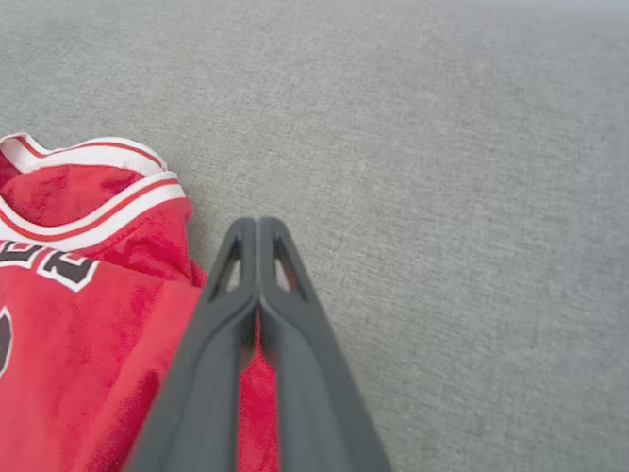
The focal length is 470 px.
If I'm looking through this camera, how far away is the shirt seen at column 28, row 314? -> 6.1 in.
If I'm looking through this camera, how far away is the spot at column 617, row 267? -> 8.5 in.
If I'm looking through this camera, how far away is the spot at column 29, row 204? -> 9.2 in.
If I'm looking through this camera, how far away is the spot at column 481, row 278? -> 8.5 in.
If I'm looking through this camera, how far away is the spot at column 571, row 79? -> 11.0 in.
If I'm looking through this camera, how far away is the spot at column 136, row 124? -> 11.1 in.
